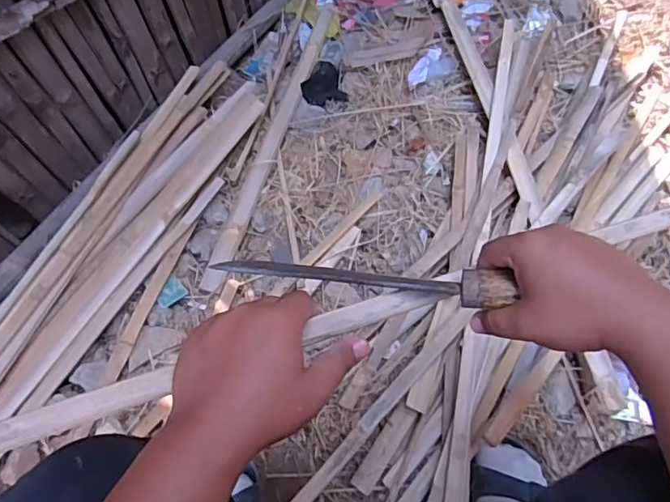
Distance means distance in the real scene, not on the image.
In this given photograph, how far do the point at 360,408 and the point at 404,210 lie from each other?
1.137ft

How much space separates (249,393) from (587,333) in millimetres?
220

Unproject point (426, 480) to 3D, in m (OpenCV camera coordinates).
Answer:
(0.123, 0.304, 0.733)

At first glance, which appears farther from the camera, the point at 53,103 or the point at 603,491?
the point at 53,103

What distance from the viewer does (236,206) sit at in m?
0.931

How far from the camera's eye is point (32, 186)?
86.0cm

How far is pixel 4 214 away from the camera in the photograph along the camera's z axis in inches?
37.04

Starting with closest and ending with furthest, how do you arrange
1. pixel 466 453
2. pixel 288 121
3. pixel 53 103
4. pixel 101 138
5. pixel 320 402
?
pixel 320 402, pixel 466 453, pixel 53 103, pixel 101 138, pixel 288 121

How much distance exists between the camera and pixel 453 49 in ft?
3.615

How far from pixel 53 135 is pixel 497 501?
0.860m

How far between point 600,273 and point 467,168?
23.91 inches

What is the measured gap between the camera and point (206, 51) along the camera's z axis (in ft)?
3.589

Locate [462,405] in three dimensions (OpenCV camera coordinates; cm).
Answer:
(17.1, 20.5, 72.7)

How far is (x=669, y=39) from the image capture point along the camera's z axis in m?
1.113

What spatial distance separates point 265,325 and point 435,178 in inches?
26.35

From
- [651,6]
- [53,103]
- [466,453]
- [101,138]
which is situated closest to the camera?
[466,453]

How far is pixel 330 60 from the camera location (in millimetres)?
1117

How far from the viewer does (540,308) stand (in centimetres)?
36.6

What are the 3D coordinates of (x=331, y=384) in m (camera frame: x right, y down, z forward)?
(-0.002, 0.091, 0.372)

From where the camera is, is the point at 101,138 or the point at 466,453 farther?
the point at 101,138

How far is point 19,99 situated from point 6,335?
0.352m

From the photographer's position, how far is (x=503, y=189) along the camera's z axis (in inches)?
35.21

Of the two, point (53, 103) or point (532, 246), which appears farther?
point (53, 103)
